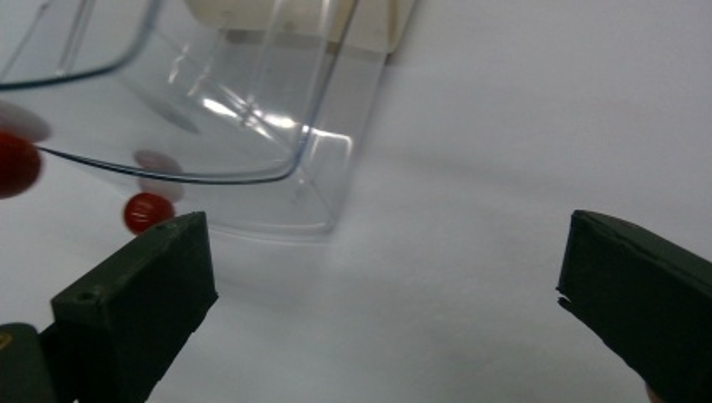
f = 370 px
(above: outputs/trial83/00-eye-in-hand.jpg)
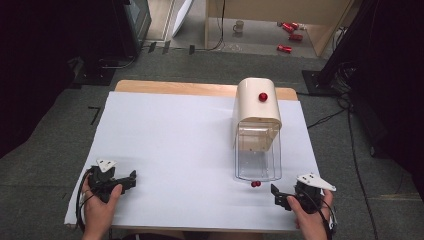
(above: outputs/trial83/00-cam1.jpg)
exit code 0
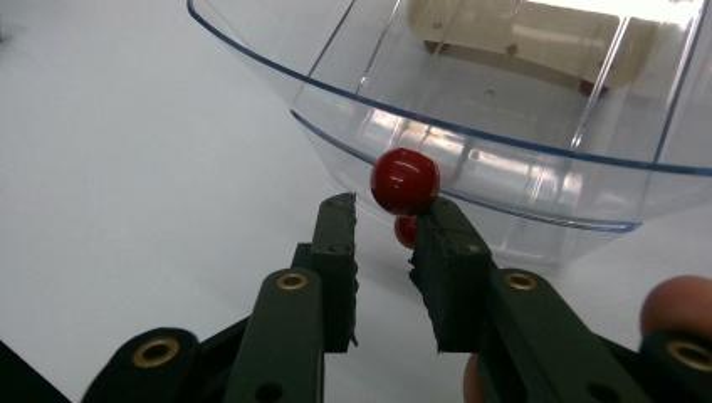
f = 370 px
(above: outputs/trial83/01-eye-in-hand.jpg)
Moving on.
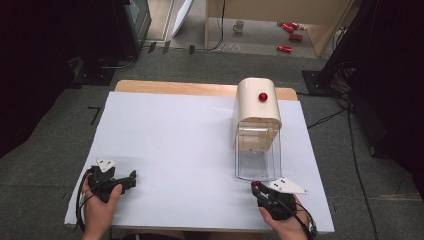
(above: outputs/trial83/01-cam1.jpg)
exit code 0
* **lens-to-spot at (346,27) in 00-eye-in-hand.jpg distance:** 22.0 centimetres
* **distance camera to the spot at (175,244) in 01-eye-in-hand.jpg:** 18.8 centimetres
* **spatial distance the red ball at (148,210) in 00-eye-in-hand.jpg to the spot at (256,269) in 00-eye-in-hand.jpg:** 4.8 centimetres
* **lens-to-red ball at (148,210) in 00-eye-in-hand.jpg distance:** 12.9 centimetres
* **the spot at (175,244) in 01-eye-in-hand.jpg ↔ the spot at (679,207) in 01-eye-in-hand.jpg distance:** 24.4 centimetres
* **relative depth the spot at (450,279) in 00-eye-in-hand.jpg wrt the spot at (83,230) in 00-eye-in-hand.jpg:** -3.1 centimetres
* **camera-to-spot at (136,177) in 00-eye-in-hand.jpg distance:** 18.8 centimetres
